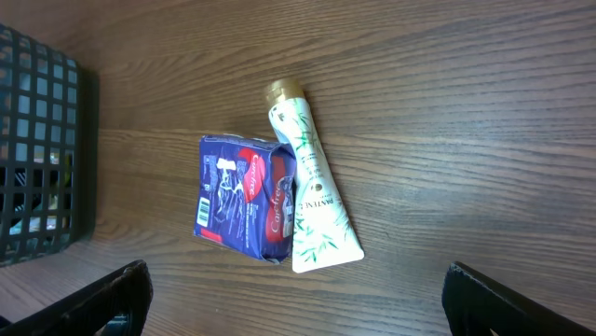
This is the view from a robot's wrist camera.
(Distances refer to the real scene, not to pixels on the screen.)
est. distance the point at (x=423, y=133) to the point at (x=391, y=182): 6 centimeters
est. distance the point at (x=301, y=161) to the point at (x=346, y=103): 9 centimeters
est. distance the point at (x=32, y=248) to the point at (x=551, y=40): 70 centimeters
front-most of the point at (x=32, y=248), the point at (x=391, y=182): the point at (x=391, y=182)
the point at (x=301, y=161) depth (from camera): 32 centimeters
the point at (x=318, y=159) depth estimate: 32 centimeters
